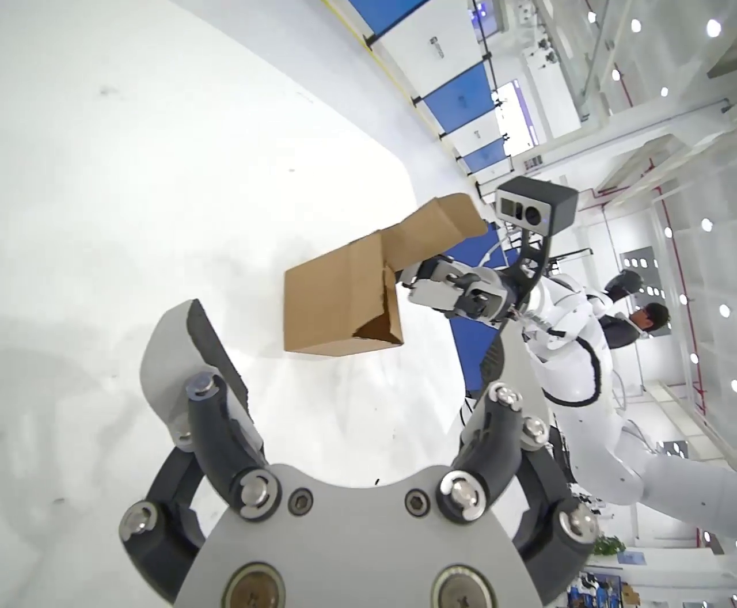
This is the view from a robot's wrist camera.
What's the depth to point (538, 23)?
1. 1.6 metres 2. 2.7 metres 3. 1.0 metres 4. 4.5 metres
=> 4
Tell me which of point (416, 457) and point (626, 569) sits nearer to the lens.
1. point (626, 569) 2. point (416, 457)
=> 2
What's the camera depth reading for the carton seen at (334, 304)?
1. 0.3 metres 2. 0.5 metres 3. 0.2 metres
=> 3
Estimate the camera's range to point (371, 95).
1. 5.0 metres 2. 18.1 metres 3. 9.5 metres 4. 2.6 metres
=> 4
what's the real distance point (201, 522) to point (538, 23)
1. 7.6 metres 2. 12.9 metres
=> 1
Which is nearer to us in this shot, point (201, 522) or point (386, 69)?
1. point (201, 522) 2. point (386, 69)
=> 1
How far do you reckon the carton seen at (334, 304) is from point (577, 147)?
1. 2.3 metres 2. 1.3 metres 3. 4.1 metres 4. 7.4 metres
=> 4
